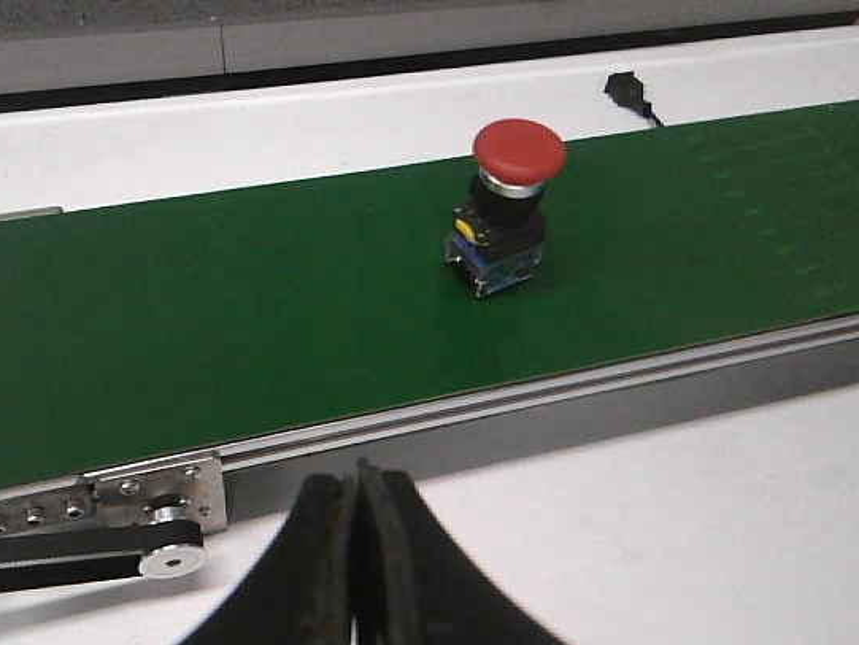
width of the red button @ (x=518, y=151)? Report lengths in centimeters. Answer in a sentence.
The physical width of the red button @ (x=518, y=151) comes out to 3.6 cm.
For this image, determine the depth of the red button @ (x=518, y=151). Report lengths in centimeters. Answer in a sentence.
The estimated depth of the red button @ (x=518, y=151) from the camera is 31.4 cm.
